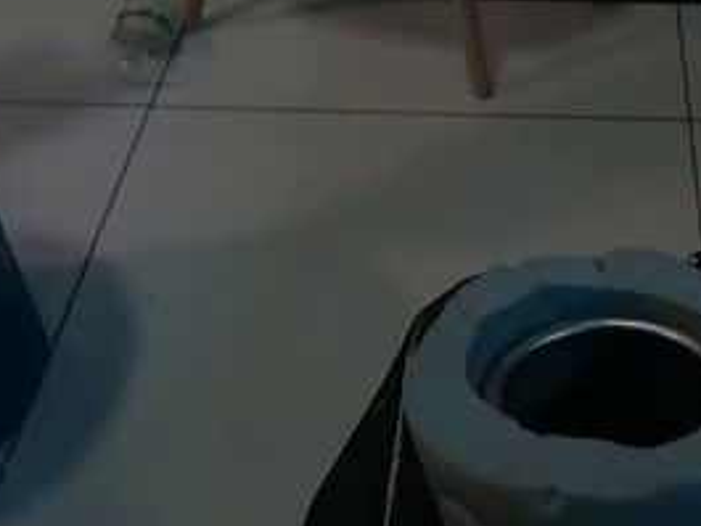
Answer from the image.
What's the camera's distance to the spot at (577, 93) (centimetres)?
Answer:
Close to 112.2 centimetres.
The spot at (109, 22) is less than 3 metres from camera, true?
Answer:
Yes
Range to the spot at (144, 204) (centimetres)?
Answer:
Somewhere near 109.3 centimetres.
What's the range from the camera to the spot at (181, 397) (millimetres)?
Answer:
About 963 millimetres from the camera.
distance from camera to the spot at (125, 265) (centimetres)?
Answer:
Maybe 105.1 centimetres.
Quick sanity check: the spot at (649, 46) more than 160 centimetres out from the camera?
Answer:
No
